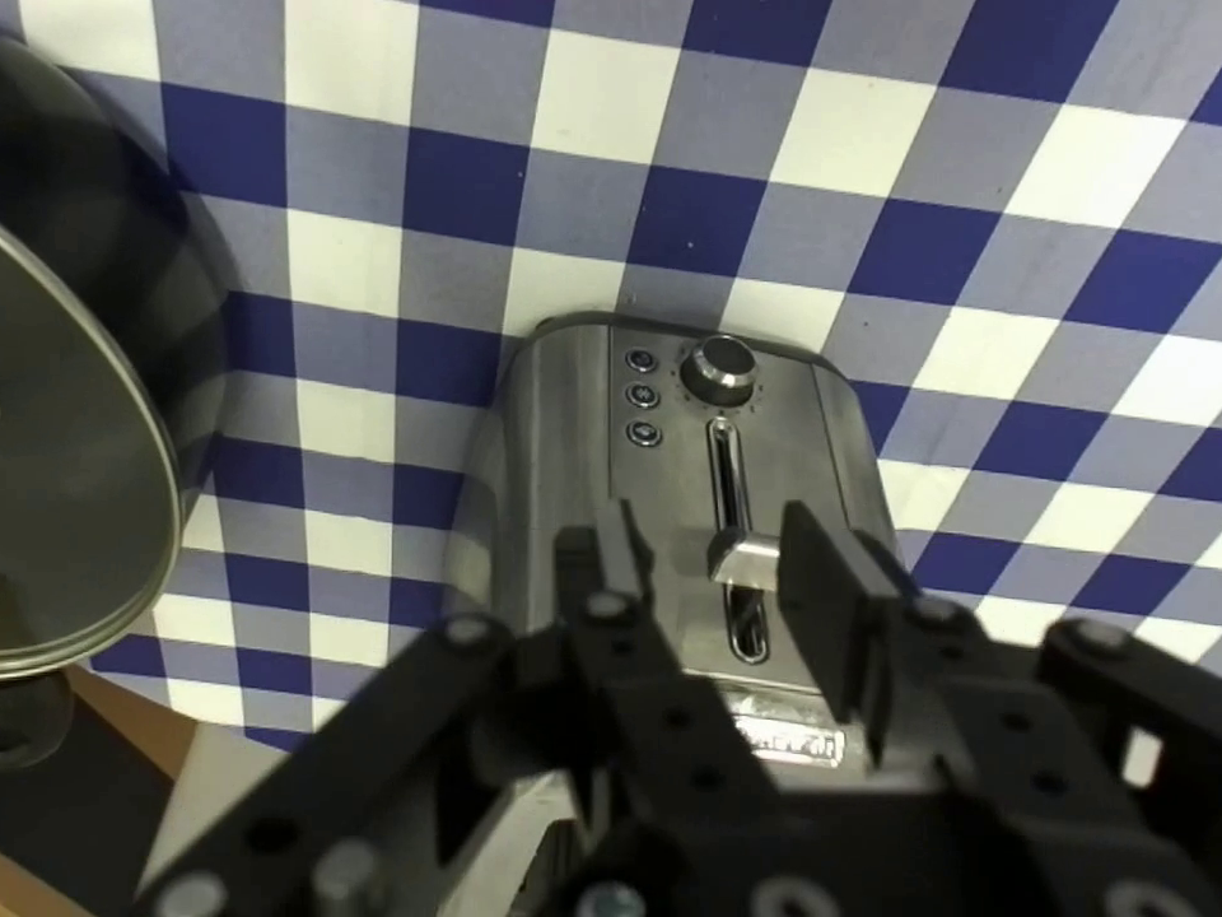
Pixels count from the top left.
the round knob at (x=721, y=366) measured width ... 26 mm
